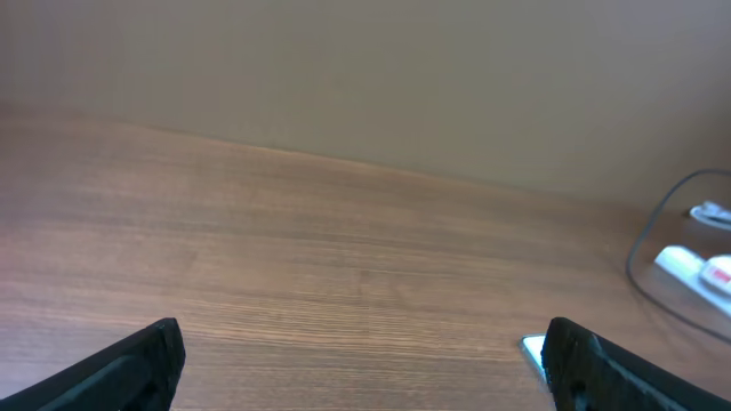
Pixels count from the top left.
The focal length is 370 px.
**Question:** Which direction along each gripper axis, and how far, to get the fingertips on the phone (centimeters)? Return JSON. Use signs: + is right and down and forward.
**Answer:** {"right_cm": 15.2, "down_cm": 18.9, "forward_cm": 17.9}

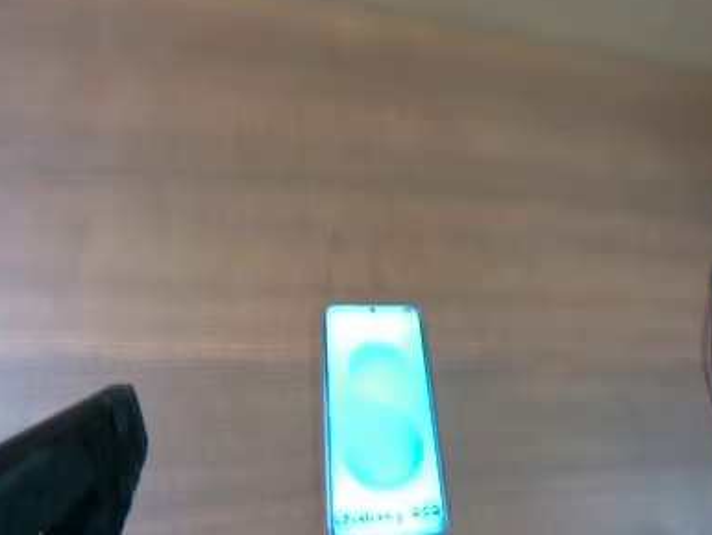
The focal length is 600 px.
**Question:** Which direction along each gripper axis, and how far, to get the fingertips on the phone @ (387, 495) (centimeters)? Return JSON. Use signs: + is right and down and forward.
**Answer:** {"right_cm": -3.1, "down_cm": 24.0, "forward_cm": 17.2}

